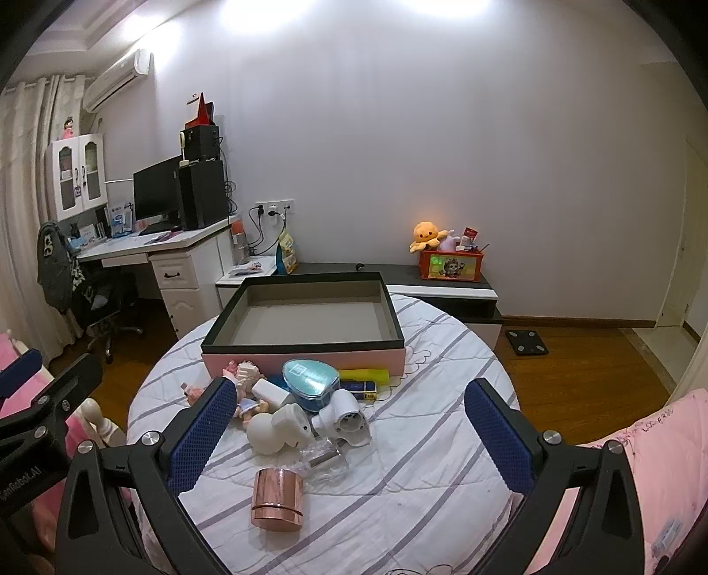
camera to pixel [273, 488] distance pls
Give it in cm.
~18.6 centimeters

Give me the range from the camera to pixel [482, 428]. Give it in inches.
~3.4 inches

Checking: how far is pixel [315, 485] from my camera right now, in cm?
~22.1 centimeters

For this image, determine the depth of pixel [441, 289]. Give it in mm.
~1267 millimeters

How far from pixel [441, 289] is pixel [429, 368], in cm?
~97.2 centimeters

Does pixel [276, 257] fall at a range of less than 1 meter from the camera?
no

